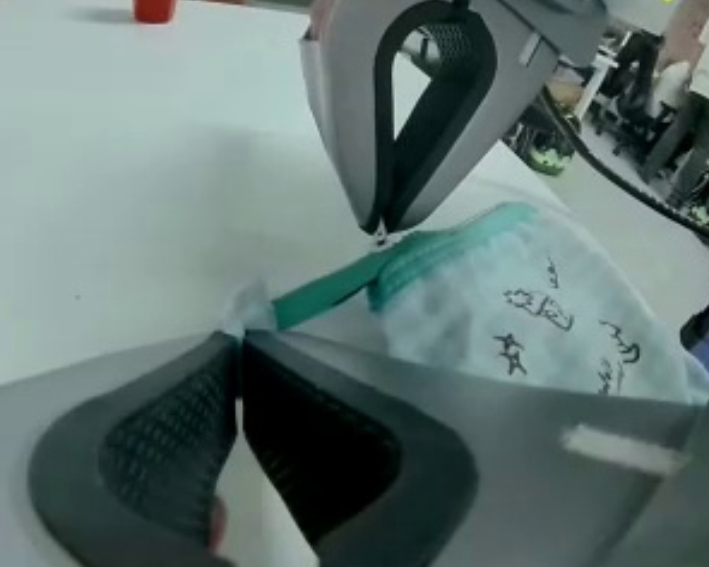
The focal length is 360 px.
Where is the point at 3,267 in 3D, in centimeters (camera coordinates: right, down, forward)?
(-13.0, 0.5, 9.9)

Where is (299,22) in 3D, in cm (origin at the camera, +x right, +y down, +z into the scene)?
(-6.0, -37.5, 43.7)

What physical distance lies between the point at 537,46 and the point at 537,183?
0.190m

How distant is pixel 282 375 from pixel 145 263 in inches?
3.12

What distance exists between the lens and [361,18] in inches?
3.89

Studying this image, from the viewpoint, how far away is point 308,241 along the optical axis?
0.560 feet

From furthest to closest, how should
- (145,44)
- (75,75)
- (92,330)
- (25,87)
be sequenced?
(145,44)
(75,75)
(25,87)
(92,330)

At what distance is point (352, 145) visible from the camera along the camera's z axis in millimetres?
127

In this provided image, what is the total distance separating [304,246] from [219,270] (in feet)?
0.138

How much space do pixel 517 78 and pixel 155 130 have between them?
7.56 inches

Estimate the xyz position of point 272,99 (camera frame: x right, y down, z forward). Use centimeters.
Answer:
(-5.7, -13.9, 24.8)

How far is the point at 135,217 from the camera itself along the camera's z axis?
0.457 ft

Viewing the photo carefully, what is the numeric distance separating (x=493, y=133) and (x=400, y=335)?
87 millimetres

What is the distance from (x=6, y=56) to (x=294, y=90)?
0.264 meters

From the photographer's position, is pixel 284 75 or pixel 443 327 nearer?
pixel 443 327

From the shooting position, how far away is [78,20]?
9.59 inches

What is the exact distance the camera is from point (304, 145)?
221mm

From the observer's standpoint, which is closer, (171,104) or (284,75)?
(171,104)

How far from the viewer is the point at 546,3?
0.352 ft

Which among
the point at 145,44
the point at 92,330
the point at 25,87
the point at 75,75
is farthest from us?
the point at 145,44

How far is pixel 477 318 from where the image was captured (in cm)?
16.6

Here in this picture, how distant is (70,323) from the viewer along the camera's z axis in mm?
104

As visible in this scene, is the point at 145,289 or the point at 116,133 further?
the point at 116,133
